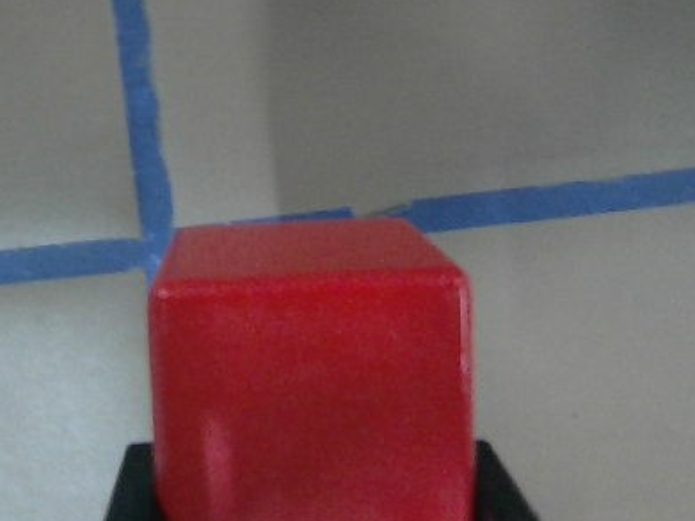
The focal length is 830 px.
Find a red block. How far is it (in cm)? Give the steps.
Position in the image: (310, 344)
Edge pixels: (154, 406), (470, 393)
Span in pixels = √((470 - 154)² + (406 - 393)²) = 316 px
Physical span ≈ 4.9 cm
Distance = focal length · physical span / span in pixels = 830 · 4.9 / 316 = 12.9 cm
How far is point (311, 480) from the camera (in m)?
0.129
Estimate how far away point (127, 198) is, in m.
0.230
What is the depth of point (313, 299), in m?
0.126
